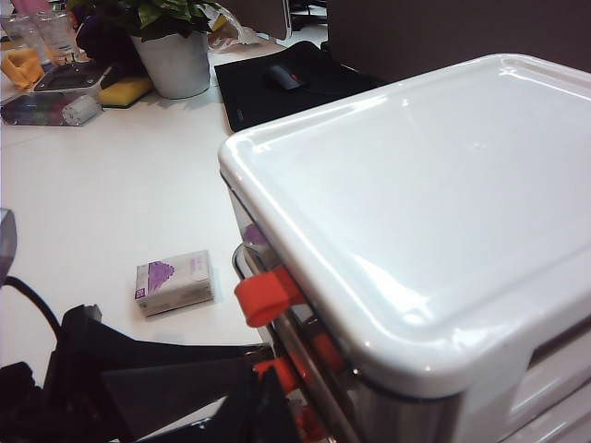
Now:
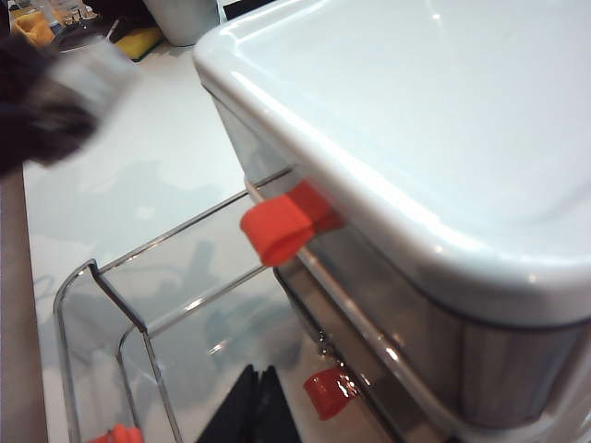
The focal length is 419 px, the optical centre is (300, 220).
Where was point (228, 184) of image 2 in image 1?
[207, 236]
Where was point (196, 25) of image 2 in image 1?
[187, 82]
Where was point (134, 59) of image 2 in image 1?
[122, 106]
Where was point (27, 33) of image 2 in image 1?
[17, 68]
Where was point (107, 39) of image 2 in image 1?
[98, 84]
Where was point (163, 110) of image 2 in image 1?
[148, 158]
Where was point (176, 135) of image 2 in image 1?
[159, 183]
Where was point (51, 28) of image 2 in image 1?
[42, 66]
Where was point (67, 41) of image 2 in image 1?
[58, 81]
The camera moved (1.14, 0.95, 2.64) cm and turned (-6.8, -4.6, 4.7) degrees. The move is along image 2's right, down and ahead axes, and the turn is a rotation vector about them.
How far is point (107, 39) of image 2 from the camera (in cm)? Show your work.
In image 1: (98, 84)
Lens distortion: small
Corrected for the turn = (98, 84) rotated by (6.8, 4.6, -4.7) degrees = (118, 49)
Parallax in x = 118 − 107 = 11 px
Pixels from centre = 118 − 300 = -182 px
Depth = (focal length × move right − pixels from centre × move ahead) / parallax = (419 × 1.14 − (-182) × 2.64) / 11 = (477.66 − (-480.48)) / 11 = 958.14 / 11 = 87.1 cm
